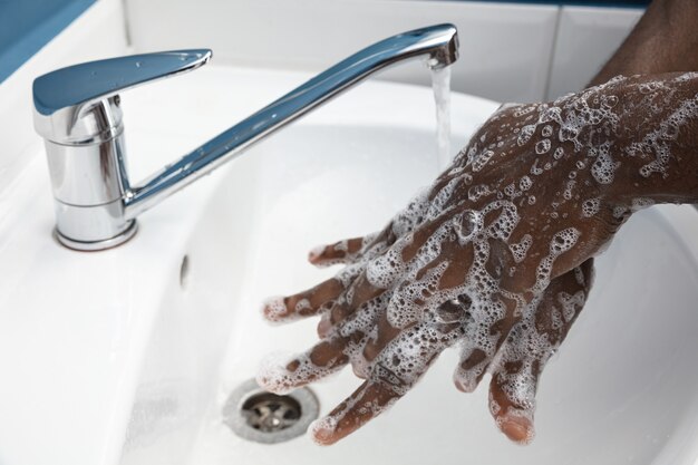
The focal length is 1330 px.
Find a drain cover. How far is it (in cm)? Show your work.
Position in the image: (269, 413)
Edge pixels: (223, 413), (317, 414)
Size in pixels = sqrt((317 - 223)**2 + (414 - 413)**2) = 94 px
Real size ~ 6.2 cm
Distance from the camera = focal length * real size / size in pixels = 1330 * 6.2 / 94 = 87.7 cm
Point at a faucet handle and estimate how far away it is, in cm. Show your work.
Position in the image: (100, 91)
Edge pixels: (36, 120), (207, 49)
Size in pixels = sqrt((207 - 36)**2 + (120 - 49)**2) = 185 px
Real size ~ 10.2 cm
Distance from the camera = focal length * real size / size in pixels = 1330 * 10.2 / 185 = 73.3 cm
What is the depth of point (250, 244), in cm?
97.5
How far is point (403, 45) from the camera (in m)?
0.751
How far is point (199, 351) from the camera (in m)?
0.851
